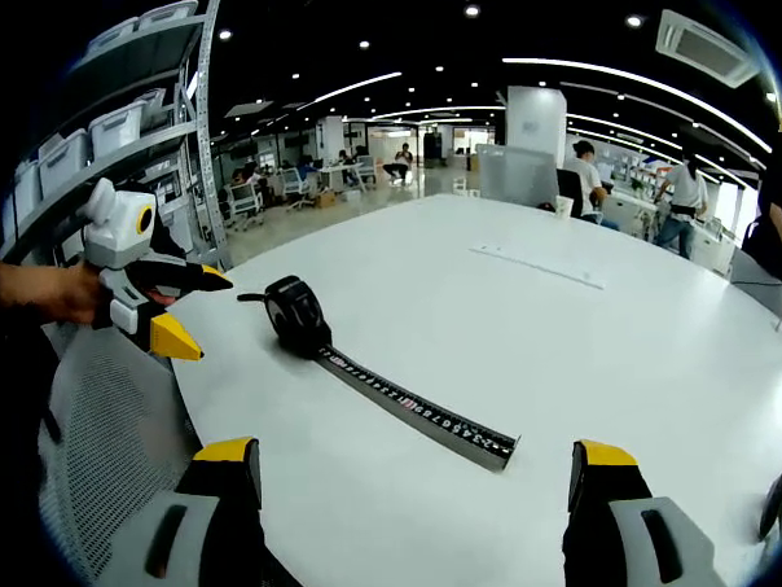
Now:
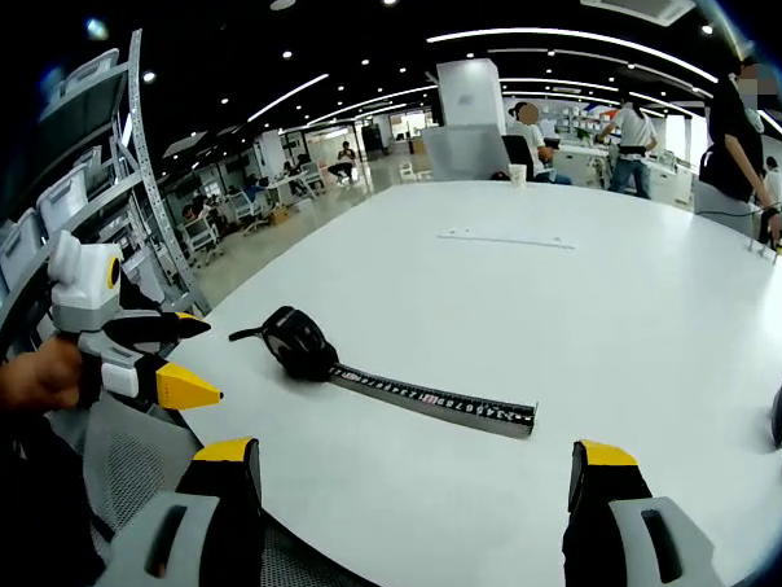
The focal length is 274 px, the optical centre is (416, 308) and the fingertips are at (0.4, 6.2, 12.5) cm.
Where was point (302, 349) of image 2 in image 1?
[296, 321]
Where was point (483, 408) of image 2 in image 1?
[461, 428]
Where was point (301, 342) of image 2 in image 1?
[296, 314]
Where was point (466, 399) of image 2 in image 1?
[446, 414]
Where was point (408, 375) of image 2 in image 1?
[396, 375]
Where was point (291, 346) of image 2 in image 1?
[287, 316]
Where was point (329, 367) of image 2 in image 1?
[320, 347]
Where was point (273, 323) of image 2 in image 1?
[276, 289]
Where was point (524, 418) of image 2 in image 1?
[501, 449]
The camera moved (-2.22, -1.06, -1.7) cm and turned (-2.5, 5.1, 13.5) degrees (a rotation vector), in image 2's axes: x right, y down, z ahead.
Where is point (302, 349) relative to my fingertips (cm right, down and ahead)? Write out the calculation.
In image 1: (296, 321)
Lens distortion: small
With the camera's turn undone = (296, 321) rotated by (2.5, -5.1, -13.5) degrees = (272, 341)
Disparity in x = 272 − 302 = -30 px
Pixels from centre = 272 − 416 = -144 px
Depth = (focal length × move right − pixels from centre × move ahead) ÷ disparity = (274 × (-2.22) − (-144) × (-1.7)) ÷ (-30) = (-608.28 − 244.8) ÷ (-30) = -853.08 ÷ (-30) = 28.4 cm
Right of the camera ≈ -12.7 cm
Down from the camera ≈ 4.5 cm
From the fingertips = (right, down, depth) − fingertips = (-12.7, 4.5, 28.4) − (0.4, 6.2, 12.5) = (-13.1, -1.7, 15.9) cm
Between the fingers? no
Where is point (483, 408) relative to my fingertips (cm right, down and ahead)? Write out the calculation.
In image 1: (461, 428)
Lens distortion: small
With the camera's turn undone = (461, 428) rotated by (2.5, -5.1, -13.5) degrees = (460, 402)
Disparity in x = 460 − 483 = -23 px
Pixels from centre = 460 − 416 = 44 px
Depth = (focal length × move right − pixels from centre × move ahead) ÷ disparity = (274 × (-2.22) − 44 × (-1.7)) ÷ (-23) = (-608.28 − (-74.8)) ÷ (-23) = -533.48 ÷ (-23) = 23.2 cm
Right of the camera ≈ 6.1 cm
Down from the camera ≈ 9.1 cm
From the fingertips = (right, down, depth) − fingertips = (6.1, 9.1, 23.2) − (0.4, 6.2, 12.5) = (5.7, 2.9, 10.7) cm
Between the fingers? no
